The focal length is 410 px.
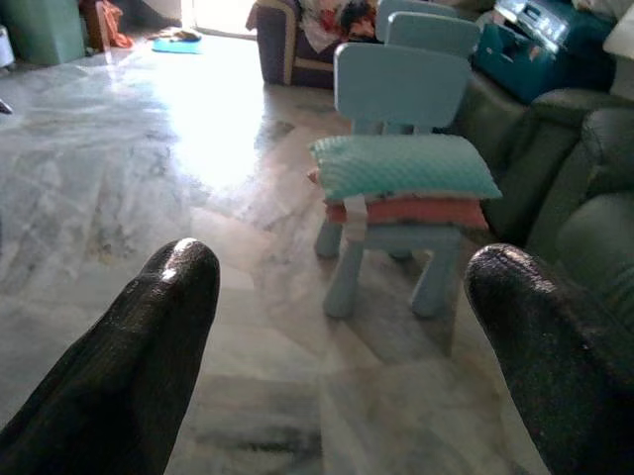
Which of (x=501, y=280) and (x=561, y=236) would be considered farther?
(x=561, y=236)

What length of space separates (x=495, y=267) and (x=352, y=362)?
99.2 centimetres

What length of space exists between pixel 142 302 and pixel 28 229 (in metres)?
1.48

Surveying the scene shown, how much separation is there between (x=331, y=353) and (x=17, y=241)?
1.00 m

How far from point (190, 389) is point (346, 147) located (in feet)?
3.06

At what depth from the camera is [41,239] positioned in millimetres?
1224

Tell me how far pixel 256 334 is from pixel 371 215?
0.44 metres

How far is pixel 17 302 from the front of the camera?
1.04 meters

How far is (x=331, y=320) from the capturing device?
44.68 inches

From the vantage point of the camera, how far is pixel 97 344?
6.2 cm

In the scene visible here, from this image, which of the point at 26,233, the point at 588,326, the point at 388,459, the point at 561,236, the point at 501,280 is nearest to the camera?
the point at 588,326

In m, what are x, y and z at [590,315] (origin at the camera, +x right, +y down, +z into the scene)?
(0.048, 0.014, 0.071)

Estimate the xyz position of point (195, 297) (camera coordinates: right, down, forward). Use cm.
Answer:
(-2.7, 1.3, 8.6)

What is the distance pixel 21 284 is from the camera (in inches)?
42.64

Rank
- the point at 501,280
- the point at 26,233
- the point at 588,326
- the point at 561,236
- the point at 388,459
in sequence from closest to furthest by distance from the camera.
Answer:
1. the point at 588,326
2. the point at 501,280
3. the point at 388,459
4. the point at 561,236
5. the point at 26,233

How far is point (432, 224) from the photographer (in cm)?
103.5

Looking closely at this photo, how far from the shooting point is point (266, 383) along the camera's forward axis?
95.6 cm

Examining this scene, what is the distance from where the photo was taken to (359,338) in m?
1.09

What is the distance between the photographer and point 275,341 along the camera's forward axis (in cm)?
104.9

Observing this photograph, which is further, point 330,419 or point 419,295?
point 419,295

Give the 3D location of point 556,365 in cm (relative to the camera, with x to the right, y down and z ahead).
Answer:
(4.2, 2.4, 7.2)

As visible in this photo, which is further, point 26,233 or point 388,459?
point 26,233

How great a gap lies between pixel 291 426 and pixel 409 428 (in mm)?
271
